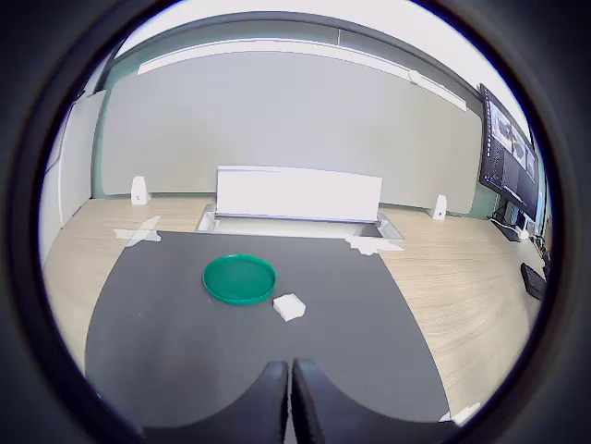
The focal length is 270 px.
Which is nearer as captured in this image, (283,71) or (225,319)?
(225,319)

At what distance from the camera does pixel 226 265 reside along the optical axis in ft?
1.027

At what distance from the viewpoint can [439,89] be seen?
38.9cm

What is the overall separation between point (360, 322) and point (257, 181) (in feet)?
1.013

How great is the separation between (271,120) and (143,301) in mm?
355

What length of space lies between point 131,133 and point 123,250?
0.258 metres

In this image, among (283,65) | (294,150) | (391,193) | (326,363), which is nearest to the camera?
(326,363)

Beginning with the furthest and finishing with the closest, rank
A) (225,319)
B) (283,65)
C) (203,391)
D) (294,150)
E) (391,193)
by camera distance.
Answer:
(391,193), (294,150), (283,65), (225,319), (203,391)

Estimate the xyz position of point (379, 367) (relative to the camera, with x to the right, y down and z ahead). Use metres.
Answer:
(0.076, 0.129, 0.196)

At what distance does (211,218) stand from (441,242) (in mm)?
434

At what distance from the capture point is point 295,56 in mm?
356

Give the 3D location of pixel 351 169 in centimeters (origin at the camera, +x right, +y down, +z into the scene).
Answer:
(10.0, -11.2, 47.9)

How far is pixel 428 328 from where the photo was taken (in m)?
0.241

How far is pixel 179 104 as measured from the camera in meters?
0.374

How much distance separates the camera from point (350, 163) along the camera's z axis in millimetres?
473

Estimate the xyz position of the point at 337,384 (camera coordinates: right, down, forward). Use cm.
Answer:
(3.3, 13.2, 17.9)

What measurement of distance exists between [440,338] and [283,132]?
0.409m

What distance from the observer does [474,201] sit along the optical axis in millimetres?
597

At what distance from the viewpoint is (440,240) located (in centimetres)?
44.0

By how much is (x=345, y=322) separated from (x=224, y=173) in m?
0.331

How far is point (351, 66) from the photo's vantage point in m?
0.371

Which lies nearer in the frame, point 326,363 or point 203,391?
point 203,391
